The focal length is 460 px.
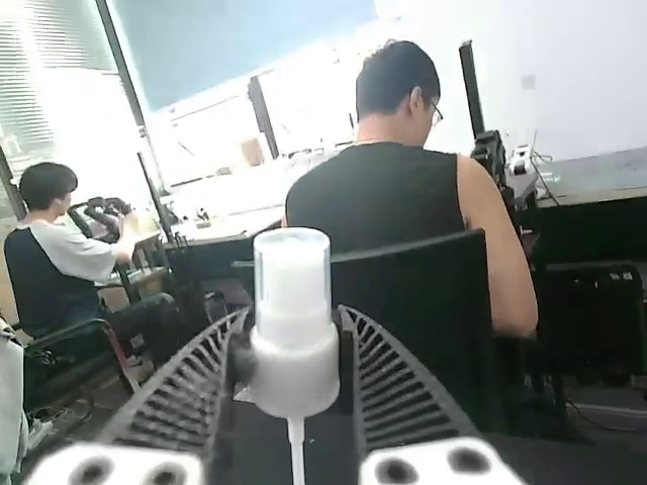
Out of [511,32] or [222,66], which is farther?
[222,66]

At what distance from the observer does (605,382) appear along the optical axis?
1492 mm

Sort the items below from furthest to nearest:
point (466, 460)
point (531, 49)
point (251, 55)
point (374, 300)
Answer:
point (251, 55) → point (531, 49) → point (374, 300) → point (466, 460)

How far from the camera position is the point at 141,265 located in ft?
8.14

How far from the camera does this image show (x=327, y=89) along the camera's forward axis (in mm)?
2382

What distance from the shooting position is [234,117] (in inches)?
107.04

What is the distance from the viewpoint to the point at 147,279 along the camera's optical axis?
2.31 metres

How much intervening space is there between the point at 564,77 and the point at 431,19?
59.9 centimetres

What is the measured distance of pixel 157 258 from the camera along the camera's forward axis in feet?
8.14

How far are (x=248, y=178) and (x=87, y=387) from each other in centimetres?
139.1

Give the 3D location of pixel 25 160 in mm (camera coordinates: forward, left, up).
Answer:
(2736, 1740, 464)

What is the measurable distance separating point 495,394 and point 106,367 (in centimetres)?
178.6

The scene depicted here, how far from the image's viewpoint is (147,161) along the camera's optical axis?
2.96 m

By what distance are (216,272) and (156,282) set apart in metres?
0.31

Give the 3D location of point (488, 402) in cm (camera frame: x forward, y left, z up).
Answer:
(78.4, -29.2, -28.2)

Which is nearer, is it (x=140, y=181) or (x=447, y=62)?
(x=447, y=62)

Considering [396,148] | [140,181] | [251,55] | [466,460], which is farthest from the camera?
[140,181]

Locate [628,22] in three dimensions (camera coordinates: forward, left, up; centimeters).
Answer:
(162.5, -111.1, 77.0)

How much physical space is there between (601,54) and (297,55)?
4.503 ft

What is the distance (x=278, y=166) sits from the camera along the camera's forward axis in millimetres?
2636

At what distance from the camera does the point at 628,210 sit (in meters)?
1.33

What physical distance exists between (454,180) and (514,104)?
133.8 cm
